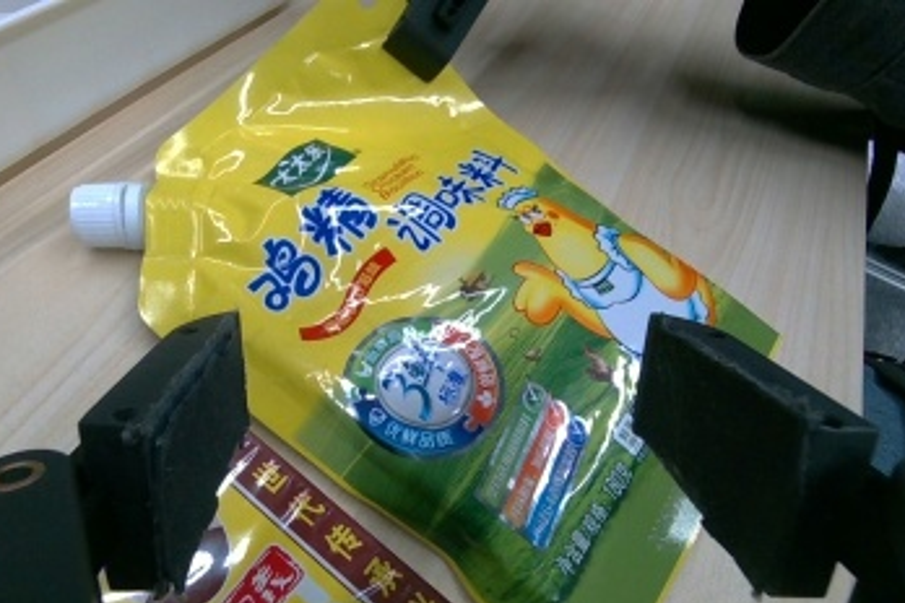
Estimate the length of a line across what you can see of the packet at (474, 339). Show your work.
Physical size ≈ 20.3 cm
Edges: (210, 107), (693, 531)
Apparent size = √((693 - 210)² + (531 - 107)²) = 643 px
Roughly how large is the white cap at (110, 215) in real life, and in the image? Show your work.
Physical size ≈ 2.0 cm
Edges: (71, 215), (141, 215)
Apparent size = 141 - 71 = 70 px
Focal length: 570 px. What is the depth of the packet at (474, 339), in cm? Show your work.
Distance from the camera = focal length · physical size / apparent size = 570 · 20.3 / 643 = 18.0 cm
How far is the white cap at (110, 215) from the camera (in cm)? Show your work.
Distance from the camera = focal length · physical size / apparent size = 570 · 2.0 / 70 = 16.3 cm
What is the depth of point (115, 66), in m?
0.20
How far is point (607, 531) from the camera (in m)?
0.14
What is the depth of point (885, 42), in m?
0.23
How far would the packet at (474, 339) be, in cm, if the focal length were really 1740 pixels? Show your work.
Distance from the camera = focal length · physical size / apparent size = 1740 · 20.3 / 643 = 54.9 cm
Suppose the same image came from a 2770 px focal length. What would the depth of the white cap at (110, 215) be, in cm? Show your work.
Distance from the camera = focal length · physical size / apparent size = 2770 · 2.0 / 70 = 79.1 cm
